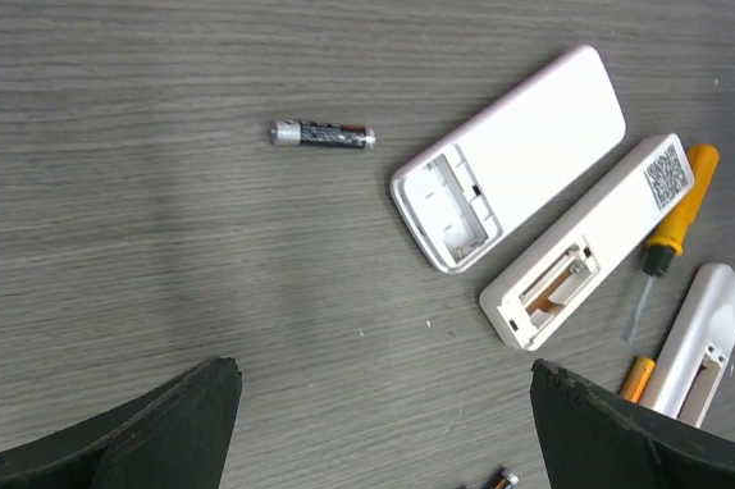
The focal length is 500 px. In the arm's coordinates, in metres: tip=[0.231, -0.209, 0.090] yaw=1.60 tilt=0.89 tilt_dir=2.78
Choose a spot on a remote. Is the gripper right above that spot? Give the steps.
Remote: at (587, 245)
Where the gripper would land: (310, 340)
Offset right in the image: about 0.138 m
Offset up in the image: about 0.043 m
Image right, in the arm's axes = (cos(yaw), sin(yaw)) = (cos(1.60), sin(1.60)) = (-0.029, 1.000)
Image up, in the arm's axes = (-sin(yaw), cos(yaw)) = (-1.000, -0.029)
Move = offset right * image right + offset up * image up = 0.138 * (-0.029, 1.000) + 0.043 * (-1.000, -0.029) = (-0.047, 0.137) m
Target = tip + move = (0.231, -0.209) + (-0.047, 0.137) = (0.184, -0.072) m
Distance to move = sqrt((-0.047)^2 + 0.137^2) = 0.145 m
Lined up (within 0.02 m)? 0.145 >= 0.02, so no
